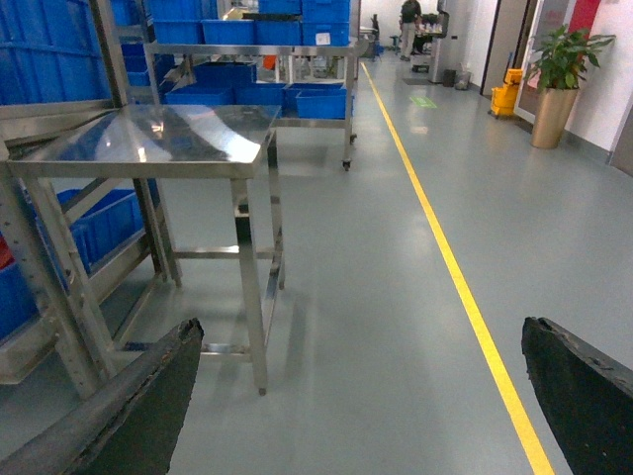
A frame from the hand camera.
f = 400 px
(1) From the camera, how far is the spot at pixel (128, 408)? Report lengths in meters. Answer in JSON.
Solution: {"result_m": 0.07}
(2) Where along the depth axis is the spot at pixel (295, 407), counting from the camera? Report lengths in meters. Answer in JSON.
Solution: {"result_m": 1.25}
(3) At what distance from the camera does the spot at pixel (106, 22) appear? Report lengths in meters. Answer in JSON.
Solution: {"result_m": 1.26}
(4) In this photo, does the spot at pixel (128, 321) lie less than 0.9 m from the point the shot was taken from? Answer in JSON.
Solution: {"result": false}
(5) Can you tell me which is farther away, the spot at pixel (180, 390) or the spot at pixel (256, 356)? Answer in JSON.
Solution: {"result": "spot at pixel (256, 356)"}
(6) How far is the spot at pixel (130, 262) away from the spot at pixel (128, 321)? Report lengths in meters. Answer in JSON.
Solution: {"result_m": 0.23}
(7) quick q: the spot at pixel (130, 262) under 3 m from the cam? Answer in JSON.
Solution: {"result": true}
